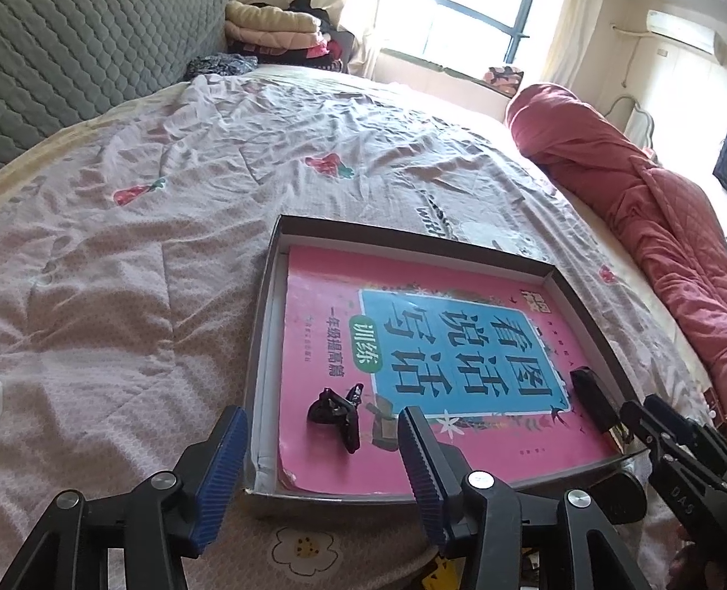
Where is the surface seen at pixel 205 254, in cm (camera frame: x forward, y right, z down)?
(26.1, -12.8, -3.5)

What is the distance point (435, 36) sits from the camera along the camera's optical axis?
2.677 meters

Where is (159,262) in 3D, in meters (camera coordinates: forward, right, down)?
(0.240, -0.161, -0.029)

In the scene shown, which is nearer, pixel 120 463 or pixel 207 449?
pixel 207 449

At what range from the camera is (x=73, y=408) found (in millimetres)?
127

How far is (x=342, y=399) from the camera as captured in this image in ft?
0.581

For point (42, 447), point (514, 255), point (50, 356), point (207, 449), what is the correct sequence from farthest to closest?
1. point (514, 255)
2. point (50, 356)
3. point (42, 447)
4. point (207, 449)

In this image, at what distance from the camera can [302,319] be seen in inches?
9.29

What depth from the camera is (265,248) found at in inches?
10.83

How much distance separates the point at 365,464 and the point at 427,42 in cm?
370.9

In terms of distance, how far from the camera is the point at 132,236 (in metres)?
0.244

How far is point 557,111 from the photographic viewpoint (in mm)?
800

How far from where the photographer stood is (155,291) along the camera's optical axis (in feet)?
0.701

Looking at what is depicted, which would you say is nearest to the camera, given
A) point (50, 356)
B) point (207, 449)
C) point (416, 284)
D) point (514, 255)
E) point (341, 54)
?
point (207, 449)

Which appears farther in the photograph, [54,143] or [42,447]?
[54,143]

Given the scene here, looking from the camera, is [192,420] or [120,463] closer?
[120,463]

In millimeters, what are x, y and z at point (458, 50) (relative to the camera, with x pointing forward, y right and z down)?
(2777, 1032, -2498)

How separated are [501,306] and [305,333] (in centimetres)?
19.3

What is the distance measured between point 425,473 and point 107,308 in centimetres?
22.0

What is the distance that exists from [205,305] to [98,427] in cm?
11.4

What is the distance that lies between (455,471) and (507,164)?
86.1 centimetres

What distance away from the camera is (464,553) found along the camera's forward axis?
6.0cm

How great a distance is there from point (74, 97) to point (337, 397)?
2.551 feet
